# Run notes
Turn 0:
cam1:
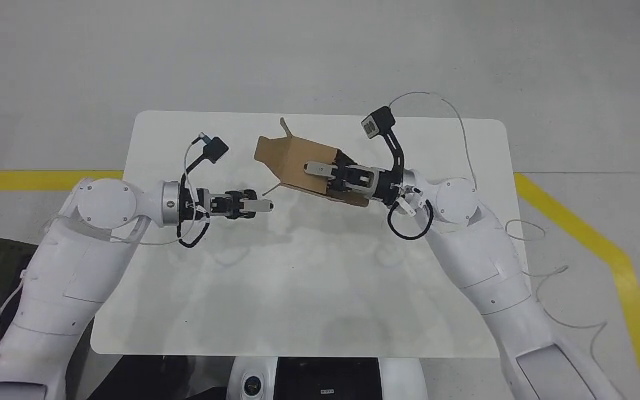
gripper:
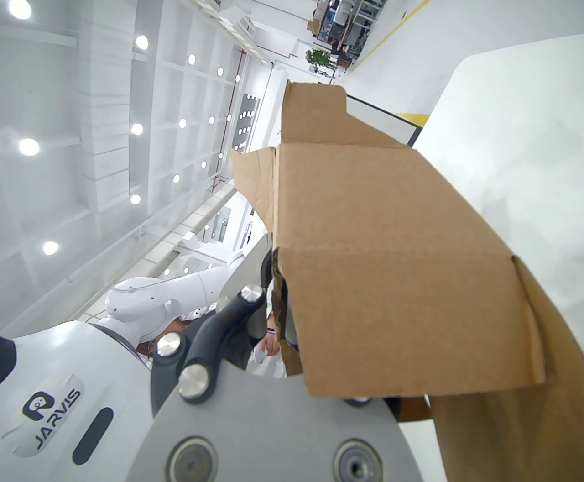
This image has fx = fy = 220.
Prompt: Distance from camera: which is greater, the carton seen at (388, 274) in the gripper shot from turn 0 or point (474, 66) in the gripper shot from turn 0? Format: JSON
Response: {"result": "point (474, 66) in the gripper shot from turn 0"}

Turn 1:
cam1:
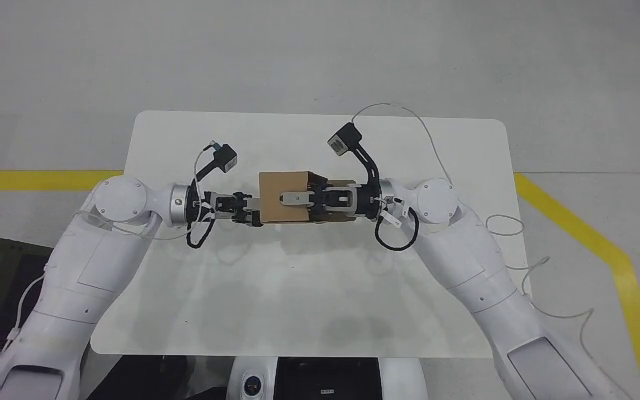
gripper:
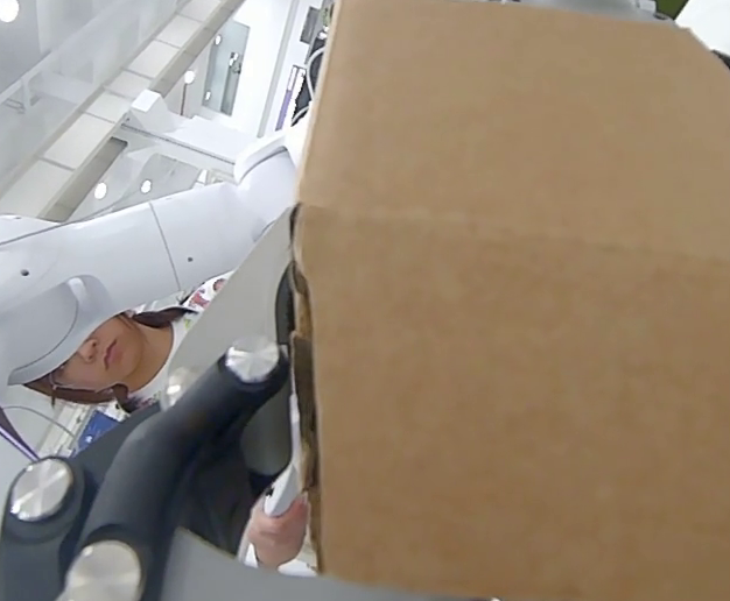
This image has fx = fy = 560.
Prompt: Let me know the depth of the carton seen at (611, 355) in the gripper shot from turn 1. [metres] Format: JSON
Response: {"result_m": 0.06}

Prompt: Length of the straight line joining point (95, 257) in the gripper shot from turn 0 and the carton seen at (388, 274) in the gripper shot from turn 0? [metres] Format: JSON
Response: {"result_m": 5.42}

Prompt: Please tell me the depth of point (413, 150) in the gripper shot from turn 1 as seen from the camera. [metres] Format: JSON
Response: {"result_m": 0.08}

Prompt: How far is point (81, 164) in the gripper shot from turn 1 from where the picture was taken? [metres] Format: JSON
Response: {"result_m": 5.05}

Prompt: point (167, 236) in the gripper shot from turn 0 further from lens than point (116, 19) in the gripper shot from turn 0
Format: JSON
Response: {"result": true}

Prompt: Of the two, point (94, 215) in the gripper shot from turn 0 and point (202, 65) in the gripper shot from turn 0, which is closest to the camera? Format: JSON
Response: {"result": "point (94, 215) in the gripper shot from turn 0"}

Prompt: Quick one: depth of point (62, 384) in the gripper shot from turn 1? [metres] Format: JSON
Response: {"result_m": 0.80}

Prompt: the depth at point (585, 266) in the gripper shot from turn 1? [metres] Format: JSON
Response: {"result_m": 0.07}

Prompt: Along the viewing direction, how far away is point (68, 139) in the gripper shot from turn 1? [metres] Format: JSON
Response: {"result_m": 5.19}

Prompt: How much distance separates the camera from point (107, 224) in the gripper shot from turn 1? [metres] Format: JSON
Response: {"result_m": 0.46}

